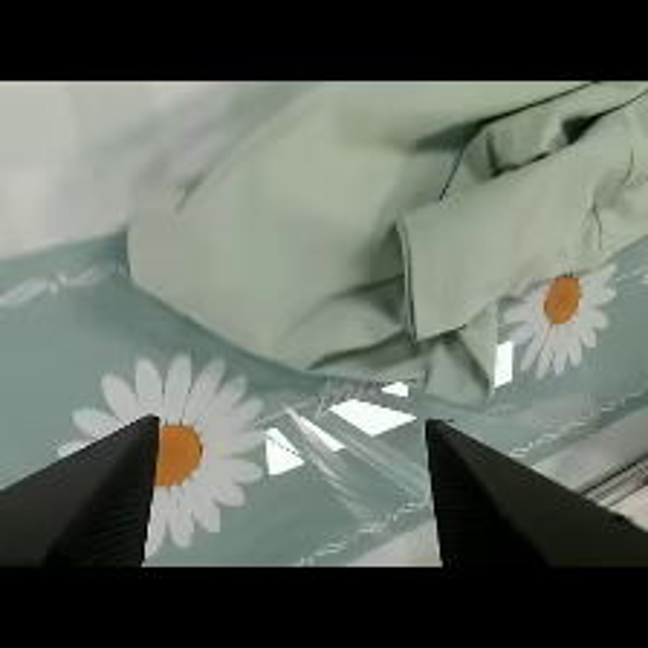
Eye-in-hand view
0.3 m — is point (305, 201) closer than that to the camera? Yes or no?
no
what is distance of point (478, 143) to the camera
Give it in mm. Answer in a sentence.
From the viewpoint of this photo, point (478, 143) is 425 mm away.
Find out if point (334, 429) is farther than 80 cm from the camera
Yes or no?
no
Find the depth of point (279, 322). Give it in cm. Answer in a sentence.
Point (279, 322) is at a depth of 38 cm.
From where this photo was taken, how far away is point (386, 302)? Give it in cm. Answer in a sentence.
The depth of point (386, 302) is 41 cm.
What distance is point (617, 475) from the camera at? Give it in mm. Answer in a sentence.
The camera is separated from point (617, 475) by 590 mm.
